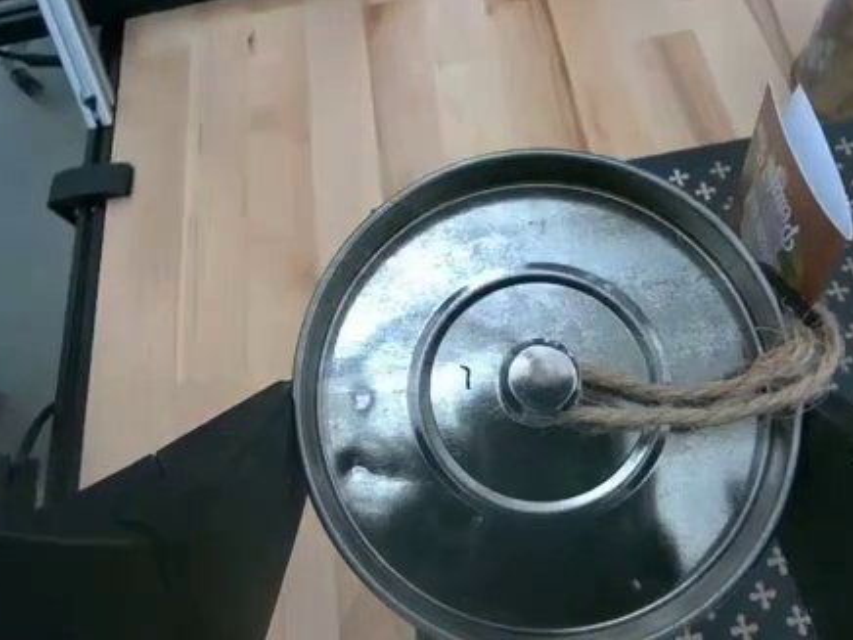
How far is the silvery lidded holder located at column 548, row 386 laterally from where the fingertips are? 0.2 cm to the right.
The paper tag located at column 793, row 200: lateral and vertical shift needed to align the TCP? 4.0 cm to the right, then 3.5 cm up.
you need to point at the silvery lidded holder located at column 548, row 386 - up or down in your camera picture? Up.
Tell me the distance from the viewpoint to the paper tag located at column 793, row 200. 9.6 cm.
